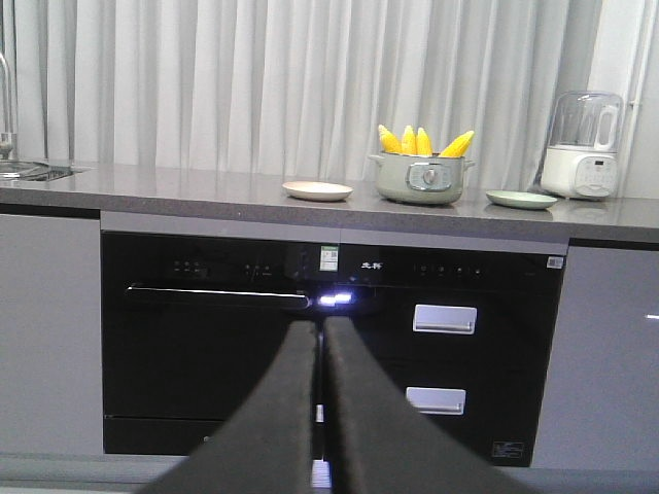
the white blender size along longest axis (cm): 35
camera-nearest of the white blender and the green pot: green pot
